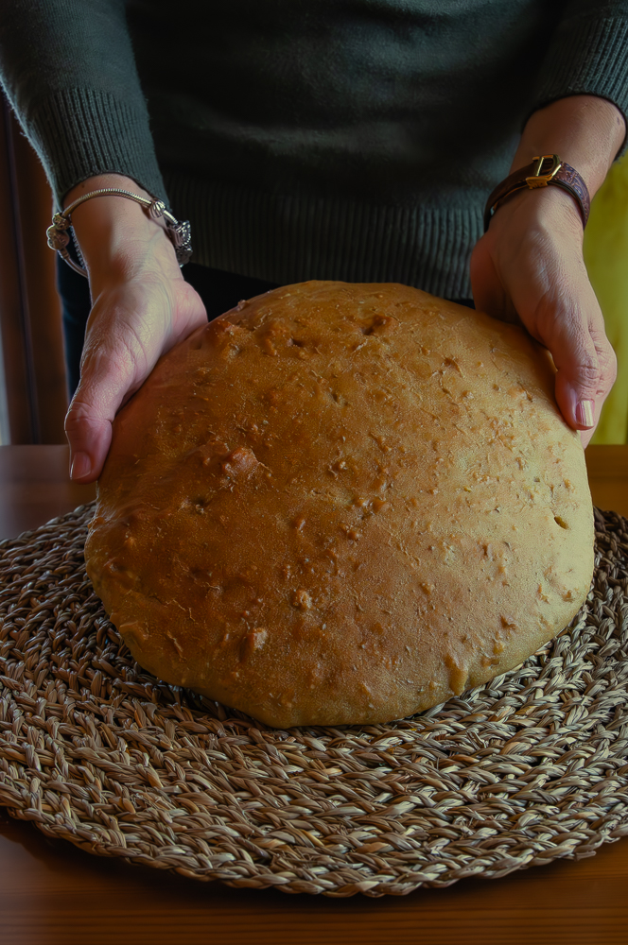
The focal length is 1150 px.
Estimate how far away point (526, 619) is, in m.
0.549
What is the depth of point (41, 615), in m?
0.603
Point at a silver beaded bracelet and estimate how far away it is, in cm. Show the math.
Position in the image: (146, 202)
Opposite edges: (47, 229), (189, 225)
Apparent span = sqrt((189 - 47)^2 + (229 - 225)^2) = 142 px
True span: about 8.7 cm
Distance = focal length * true span / apparent span = 1150 * 8.7 / 142 = 70.5 cm
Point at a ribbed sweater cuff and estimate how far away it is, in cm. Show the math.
Position in the image: (93, 141)
Opposite edges: (27, 119), (158, 166)
Apparent span = sqrt((158 - 27)^2 + (166 - 119)^2) = 139 px
True span: about 8.5 cm
Distance = focal length * true span / apparent span = 1150 * 8.5 / 139 = 70.3 cm
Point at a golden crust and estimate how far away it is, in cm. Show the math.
Position in the image: (342, 505)
Opposite edges: (85, 550), (581, 463)
Apparent span = sqrt((581 - 85)^2 + (550 - 463)^2) = 504 px
True span: about 24.4 cm
Distance = focal length * true span / apparent span = 1150 * 24.4 / 504 = 55.7 cm
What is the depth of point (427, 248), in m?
0.815
